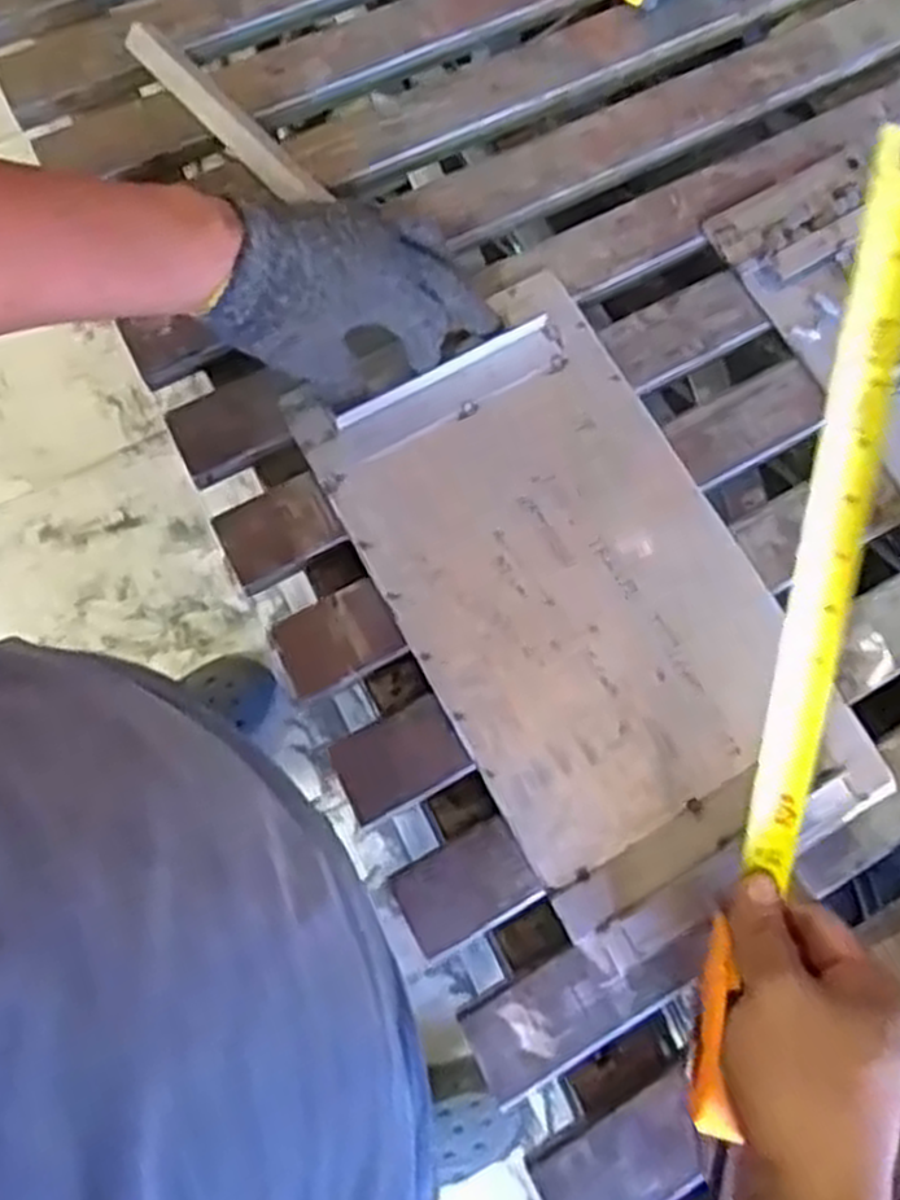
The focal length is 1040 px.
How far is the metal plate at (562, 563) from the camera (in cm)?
61.6
